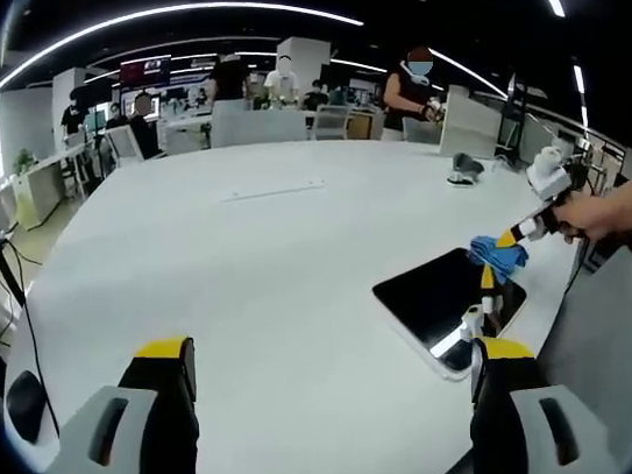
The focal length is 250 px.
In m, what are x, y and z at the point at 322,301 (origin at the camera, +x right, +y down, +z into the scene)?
(0.009, 0.082, 0.310)

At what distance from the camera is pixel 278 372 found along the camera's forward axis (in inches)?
8.67

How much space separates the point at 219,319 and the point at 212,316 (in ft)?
0.041

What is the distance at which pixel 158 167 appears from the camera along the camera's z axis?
925mm

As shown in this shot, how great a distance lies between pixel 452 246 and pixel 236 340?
40.7 cm

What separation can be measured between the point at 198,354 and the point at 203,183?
59.6cm

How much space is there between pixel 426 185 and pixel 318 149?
56.1 centimetres

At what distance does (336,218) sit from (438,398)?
388mm

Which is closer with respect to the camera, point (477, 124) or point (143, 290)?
point (143, 290)

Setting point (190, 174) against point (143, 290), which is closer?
point (143, 290)

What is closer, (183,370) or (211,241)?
(183,370)

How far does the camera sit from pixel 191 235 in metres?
0.436

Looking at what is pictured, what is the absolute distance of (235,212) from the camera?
1.708 feet

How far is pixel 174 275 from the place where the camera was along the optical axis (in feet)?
1.103

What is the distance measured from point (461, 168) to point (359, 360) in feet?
3.045

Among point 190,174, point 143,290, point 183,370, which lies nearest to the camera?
point 183,370

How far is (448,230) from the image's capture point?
19.10 inches

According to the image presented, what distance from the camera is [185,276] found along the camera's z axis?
13.19 inches

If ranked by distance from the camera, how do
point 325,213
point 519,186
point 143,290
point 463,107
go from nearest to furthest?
point 143,290
point 325,213
point 519,186
point 463,107

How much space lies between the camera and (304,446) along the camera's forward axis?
0.154 meters

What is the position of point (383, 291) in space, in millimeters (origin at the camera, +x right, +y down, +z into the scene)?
(91, 74, 319)

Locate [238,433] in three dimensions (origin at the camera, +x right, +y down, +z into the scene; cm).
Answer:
(-7.3, 17.3, 15.9)

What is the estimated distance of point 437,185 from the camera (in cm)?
75.7
